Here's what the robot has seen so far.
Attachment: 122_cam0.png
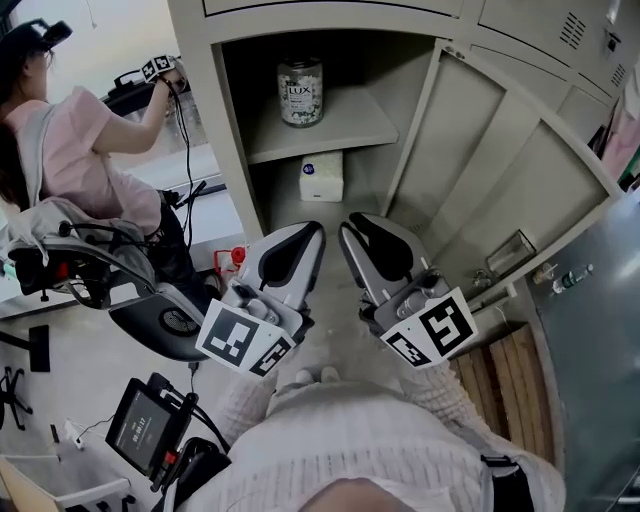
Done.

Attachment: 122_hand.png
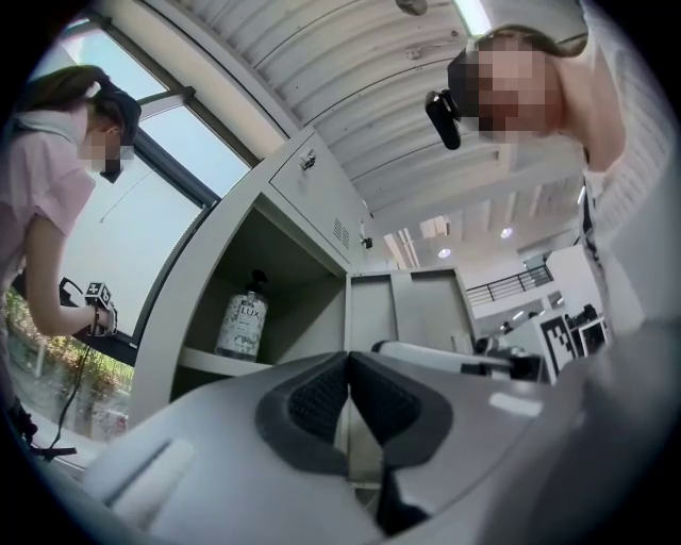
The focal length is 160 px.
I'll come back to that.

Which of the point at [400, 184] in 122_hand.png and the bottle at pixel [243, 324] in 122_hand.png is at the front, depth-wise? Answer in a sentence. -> Of the two, the point at [400, 184] in 122_hand.png and the bottle at pixel [243, 324] in 122_hand.png, the one nearest the camera is the bottle at pixel [243, 324] in 122_hand.png.
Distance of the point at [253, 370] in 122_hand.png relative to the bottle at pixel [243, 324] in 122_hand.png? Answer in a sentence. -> Taking depth into account, the bottle at pixel [243, 324] in 122_hand.png and the point at [253, 370] in 122_hand.png are 3.7 inches apart.
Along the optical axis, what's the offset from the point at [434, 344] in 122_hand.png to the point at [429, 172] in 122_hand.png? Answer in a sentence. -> The depth of the point at [429, 172] in 122_hand.png exceeds that of the point at [434, 344] in 122_hand.png by 39.1 inches.
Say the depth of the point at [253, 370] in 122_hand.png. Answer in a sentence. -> In camera coordinates, the point at [253, 370] in 122_hand.png has a depth of 6.7 inches.
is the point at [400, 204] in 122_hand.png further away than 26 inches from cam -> Yes.
